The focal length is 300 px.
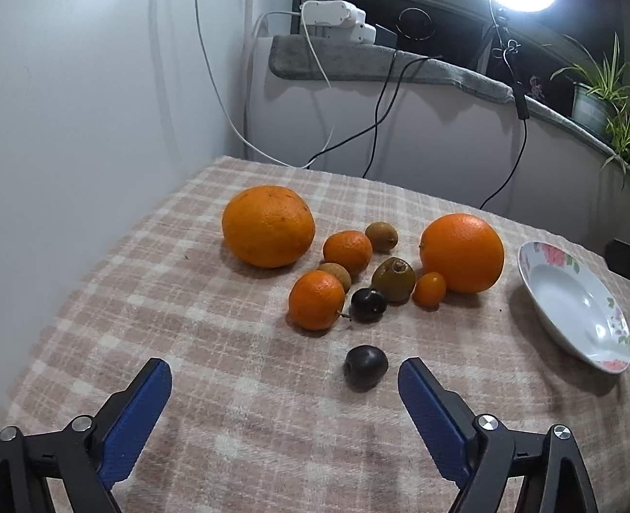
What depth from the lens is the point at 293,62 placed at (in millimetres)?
428

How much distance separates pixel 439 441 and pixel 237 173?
364 mm

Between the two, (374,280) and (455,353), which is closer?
(455,353)

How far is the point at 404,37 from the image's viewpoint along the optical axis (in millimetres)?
963

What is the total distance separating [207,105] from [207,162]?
3.45 inches

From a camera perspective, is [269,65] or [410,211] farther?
[269,65]

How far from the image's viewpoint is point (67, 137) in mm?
152

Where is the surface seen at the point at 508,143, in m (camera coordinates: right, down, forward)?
(0.369, -0.218, 0.448)

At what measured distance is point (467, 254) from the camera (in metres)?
0.208

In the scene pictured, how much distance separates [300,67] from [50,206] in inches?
17.09

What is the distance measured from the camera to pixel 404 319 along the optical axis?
0.210m

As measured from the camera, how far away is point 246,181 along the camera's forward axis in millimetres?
354

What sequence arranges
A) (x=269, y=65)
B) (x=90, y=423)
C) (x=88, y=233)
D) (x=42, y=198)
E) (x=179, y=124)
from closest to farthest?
(x=90, y=423), (x=42, y=198), (x=88, y=233), (x=179, y=124), (x=269, y=65)

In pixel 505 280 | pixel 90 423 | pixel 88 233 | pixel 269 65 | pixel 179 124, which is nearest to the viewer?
pixel 90 423

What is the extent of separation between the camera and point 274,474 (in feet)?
0.375

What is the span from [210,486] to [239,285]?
14.1 cm

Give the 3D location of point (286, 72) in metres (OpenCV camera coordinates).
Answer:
(-0.041, -0.316, 0.440)

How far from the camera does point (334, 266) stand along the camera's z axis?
0.216m

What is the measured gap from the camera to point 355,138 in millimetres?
511

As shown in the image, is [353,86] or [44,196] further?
[353,86]

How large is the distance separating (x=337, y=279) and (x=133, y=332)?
14.0cm

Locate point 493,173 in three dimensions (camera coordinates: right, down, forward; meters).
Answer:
(0.352, -0.165, 0.492)

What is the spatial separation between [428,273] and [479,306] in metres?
0.060
